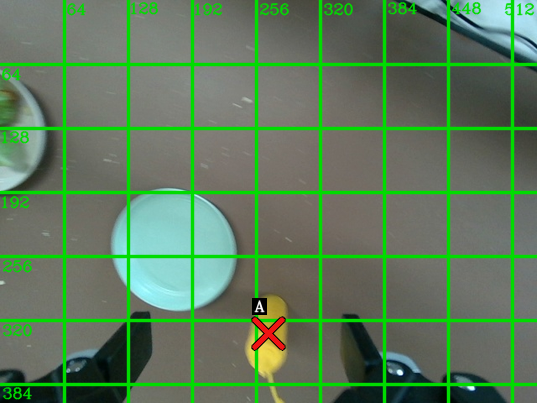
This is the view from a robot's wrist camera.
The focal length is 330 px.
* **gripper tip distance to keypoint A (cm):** 27.0
